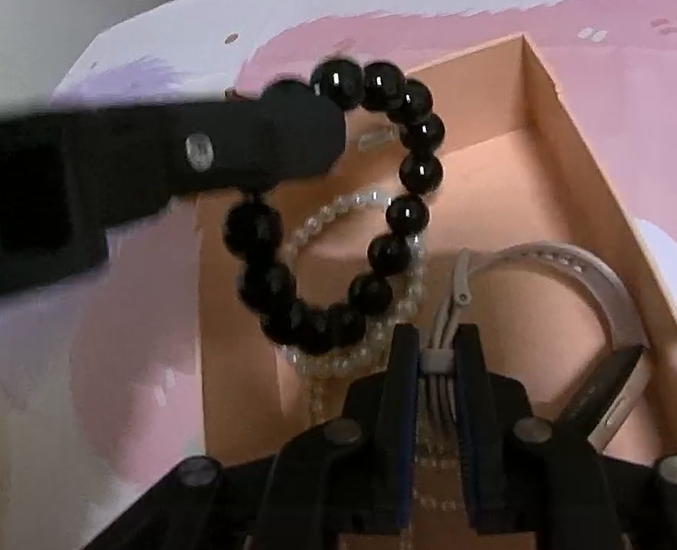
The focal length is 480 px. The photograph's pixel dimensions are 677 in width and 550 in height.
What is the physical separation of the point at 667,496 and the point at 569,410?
2.38 inches

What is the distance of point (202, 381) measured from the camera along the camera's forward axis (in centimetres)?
13.6

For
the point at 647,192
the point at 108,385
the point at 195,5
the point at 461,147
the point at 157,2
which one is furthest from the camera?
the point at 157,2

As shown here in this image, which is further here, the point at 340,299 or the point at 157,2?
the point at 157,2

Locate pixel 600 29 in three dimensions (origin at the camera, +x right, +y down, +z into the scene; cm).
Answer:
(13.5, -12.8, 19.7)

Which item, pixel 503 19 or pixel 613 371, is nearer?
pixel 613 371

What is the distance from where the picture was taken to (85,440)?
0.685 ft

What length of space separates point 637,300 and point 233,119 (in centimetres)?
11.3

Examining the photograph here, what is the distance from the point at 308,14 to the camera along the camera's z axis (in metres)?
0.307

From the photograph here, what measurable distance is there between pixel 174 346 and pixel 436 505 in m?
0.134

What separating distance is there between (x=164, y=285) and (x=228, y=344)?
0.093 metres

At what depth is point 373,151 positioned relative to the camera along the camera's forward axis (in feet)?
0.598

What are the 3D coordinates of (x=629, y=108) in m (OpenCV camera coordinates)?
(0.126, -0.072, 0.170)

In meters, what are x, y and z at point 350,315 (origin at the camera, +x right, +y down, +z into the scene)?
(0.003, 0.012, 0.136)

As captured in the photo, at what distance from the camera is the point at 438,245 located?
0.175 m

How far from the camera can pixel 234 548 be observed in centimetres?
7.2

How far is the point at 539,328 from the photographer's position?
145 millimetres

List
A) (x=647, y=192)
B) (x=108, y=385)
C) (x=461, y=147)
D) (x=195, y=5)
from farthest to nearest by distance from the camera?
(x=195, y=5) → (x=108, y=385) → (x=461, y=147) → (x=647, y=192)

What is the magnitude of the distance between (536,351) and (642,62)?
0.156 meters

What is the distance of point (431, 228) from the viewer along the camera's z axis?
0.179 meters

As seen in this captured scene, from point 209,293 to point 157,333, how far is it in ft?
0.266

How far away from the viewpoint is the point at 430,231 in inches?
7.02
